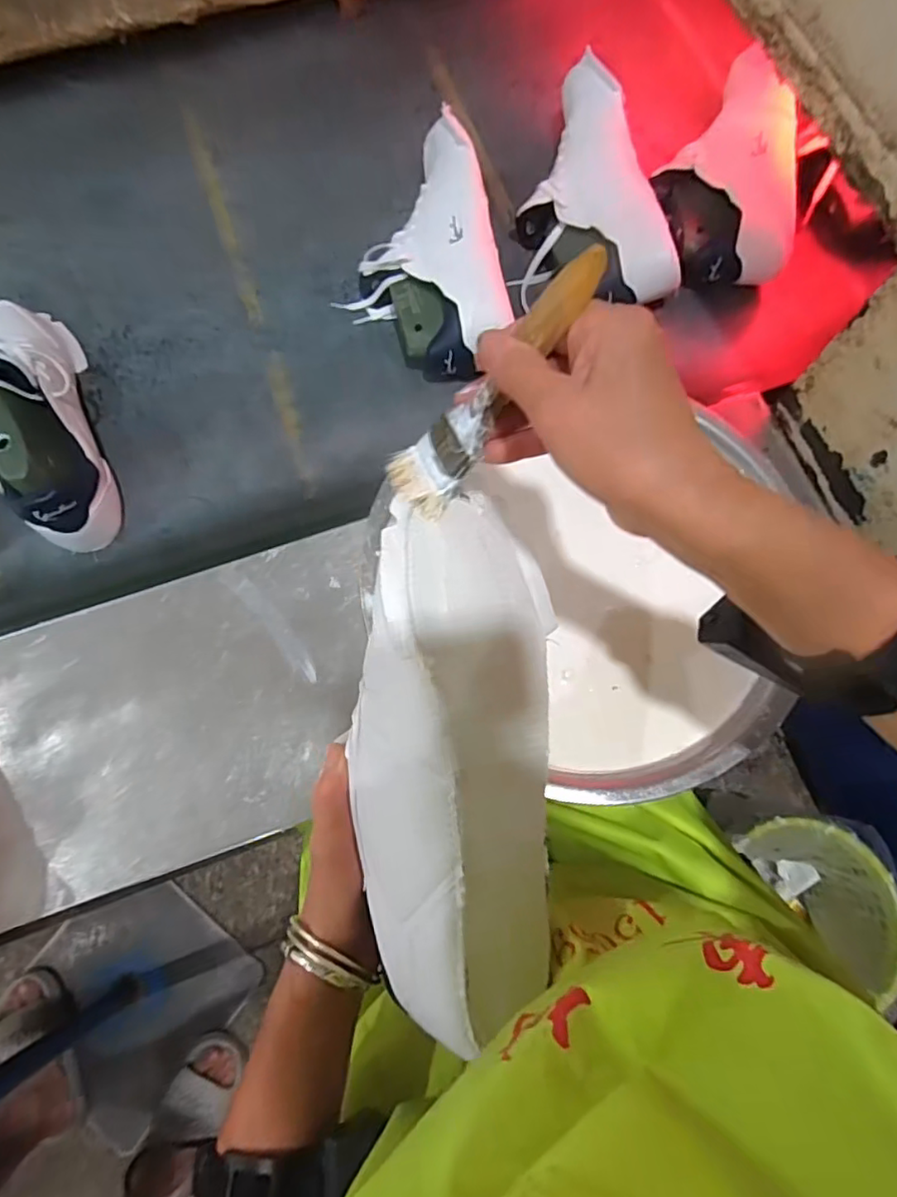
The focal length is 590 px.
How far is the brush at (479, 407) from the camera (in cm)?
27.7
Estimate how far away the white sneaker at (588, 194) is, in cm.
63.9
